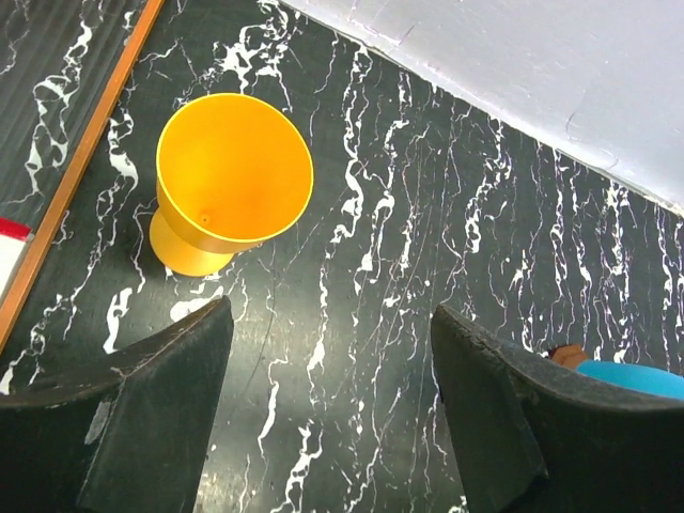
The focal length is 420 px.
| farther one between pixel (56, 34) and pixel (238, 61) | pixel (238, 61) |
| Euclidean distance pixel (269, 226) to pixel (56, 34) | 26 cm |
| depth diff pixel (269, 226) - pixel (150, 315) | -8 cm |
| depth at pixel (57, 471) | 6 cm |
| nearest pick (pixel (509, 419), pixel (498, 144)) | pixel (509, 419) |
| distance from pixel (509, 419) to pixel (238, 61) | 42 cm |
